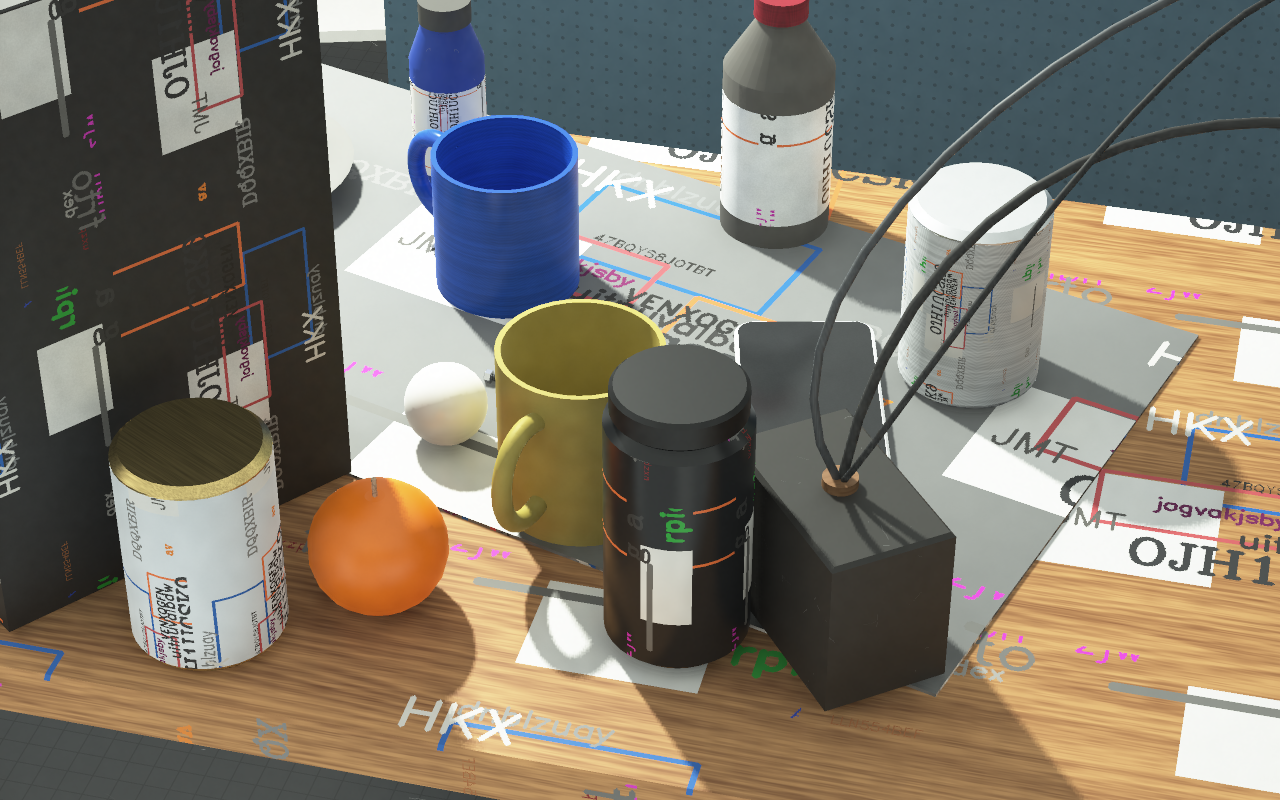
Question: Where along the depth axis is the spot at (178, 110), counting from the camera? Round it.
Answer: 1.3 metres

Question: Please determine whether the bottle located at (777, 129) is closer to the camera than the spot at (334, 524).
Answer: no

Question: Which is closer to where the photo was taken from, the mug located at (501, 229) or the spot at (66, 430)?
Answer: the spot at (66, 430)

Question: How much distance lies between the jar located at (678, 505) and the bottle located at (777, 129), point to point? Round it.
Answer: 0.4 metres

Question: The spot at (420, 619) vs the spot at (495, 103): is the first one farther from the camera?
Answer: no

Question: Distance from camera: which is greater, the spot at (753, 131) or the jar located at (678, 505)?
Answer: the spot at (753, 131)

